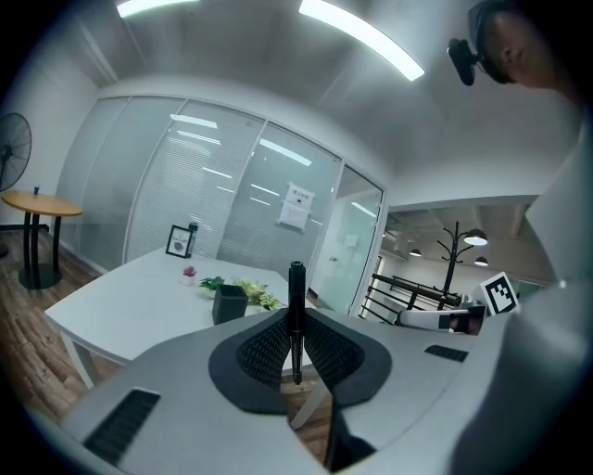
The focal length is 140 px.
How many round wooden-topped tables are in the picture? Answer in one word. One
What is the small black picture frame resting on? The small black picture frame is resting on the white table.
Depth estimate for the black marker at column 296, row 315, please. around 0.10 m
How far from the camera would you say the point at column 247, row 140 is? around 1.38 m
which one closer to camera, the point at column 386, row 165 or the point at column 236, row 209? the point at column 236, row 209
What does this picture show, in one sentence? A fisheye view of an office-like room shows a gripper holding a black pen-like object in front of a white table with small plants and a frame, with glass partitions behind and a person at the upper right.
